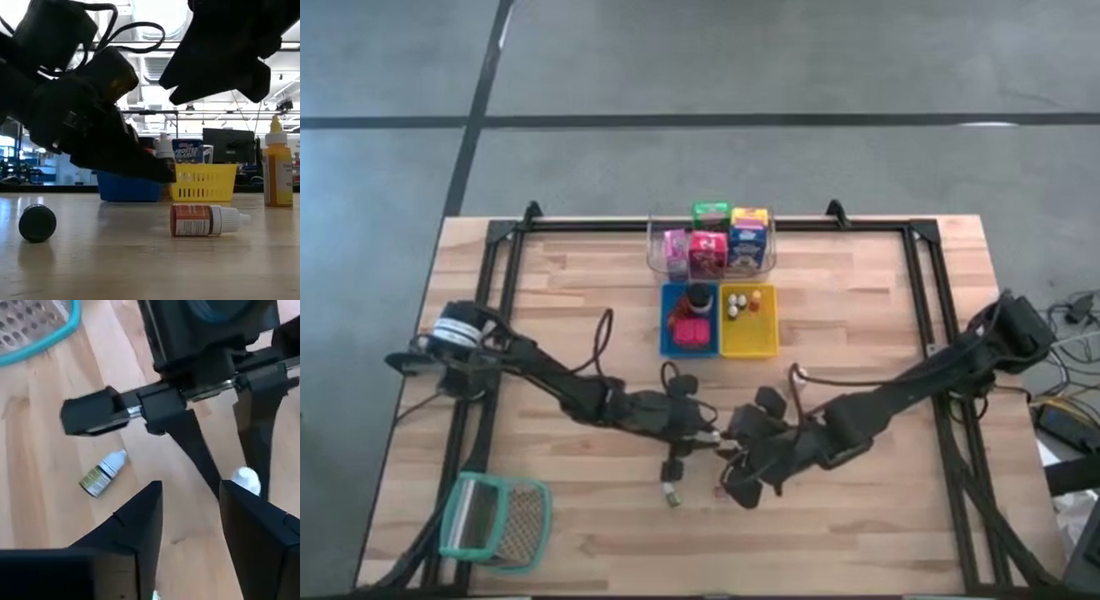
The gap between the jaw tips and the small green-labelled bottle seen at <103, 474> is about 14.1 centimetres.
